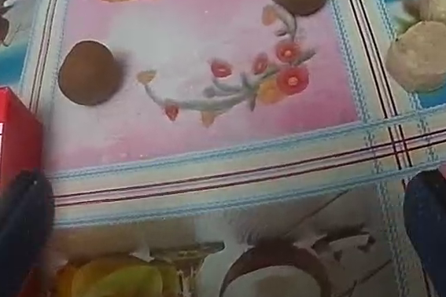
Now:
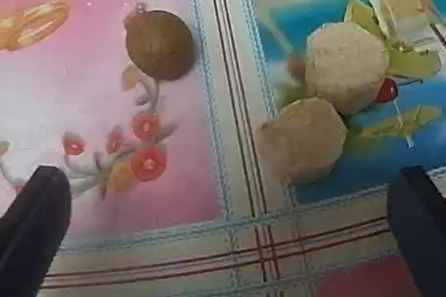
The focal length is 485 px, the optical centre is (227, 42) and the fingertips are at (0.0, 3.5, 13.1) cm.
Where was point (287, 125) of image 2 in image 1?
[413, 42]
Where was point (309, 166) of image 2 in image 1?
[429, 78]
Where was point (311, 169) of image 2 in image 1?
[431, 80]
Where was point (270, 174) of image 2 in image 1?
[398, 85]
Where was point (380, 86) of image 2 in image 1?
out of view
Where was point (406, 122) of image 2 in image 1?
out of view
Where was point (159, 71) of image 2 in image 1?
[298, 8]
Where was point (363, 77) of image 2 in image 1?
out of view
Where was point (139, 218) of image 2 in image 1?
[286, 124]
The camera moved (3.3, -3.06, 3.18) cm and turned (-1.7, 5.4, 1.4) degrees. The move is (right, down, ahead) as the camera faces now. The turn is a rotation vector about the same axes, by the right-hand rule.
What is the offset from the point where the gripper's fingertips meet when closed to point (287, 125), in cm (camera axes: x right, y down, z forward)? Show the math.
In image 1: (413, 42)
Lens distortion: significant, but it mostly cancels in the depth
Corrected for the turn = (413, 42) rotated by (1.7, -5.4, -1.4) degrees = (362, 24)
Parallax in y = 24 - 125 = -101 px
Pixels from centre = 24 - 42 = -18 px
Depth = (focal length * move down - pixels from centre * move ahead) / parallax = (485 * (-3.06) - (-18) * 3.18) / (-101) = (-1484.1 - (-57.24)) / (-101) = -1426.86 / (-101) = 14.1 cm
Right of the camera = (x - centre x) * depth / focal length = (287 - 227) * 14.1 / 485 = 1.7 cm
Down from the camera = (y - centre y) * depth / focal length = (125 - 42) * 14.1 / 485 = 2.4 cm
From the fingertips = (right, down, depth) - fingertips = (1.7, 2.4, 14.1) - (0.0, 3.5, 13.1) = (1.7, -1.1, 1.0) cm
Between the fingers? maybe
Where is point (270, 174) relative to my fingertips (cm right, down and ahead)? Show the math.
In image 1: (398, 85)
Lens distortion: small
Corrected for the turn = (398, 85) rotated by (1.7, -5.4, -1.4) degrees = (349, 66)
Parallax in y = 66 - 174 = -108 px
Pixels from centre = 66 - 42 = 24 px
Depth = (focal length * move down - pixels from centre * move ahead) / parallax = (485 * (-3.06) - 24 * 3.18) / (-108) = (-1484.1 - 76.32) / (-108) = -1560.42 / (-108) = 14.4 cm
Right of the camera = (x - centre x) * depth / focal length = (270 - 227) * 14.4 / 485 = 1.3 cm
Down from the camera = (y - centre y) * depth / focal length = (174 - 42) * 14.4 / 485 = 3.9 cm
From the fingertips = (right, down, depth) - fingertips = (1.3, 3.9, 14.4) - (0.0, 3.5, 13.1) = (1.3, 0.4, 1.3) cm
Between the fingers? maybe
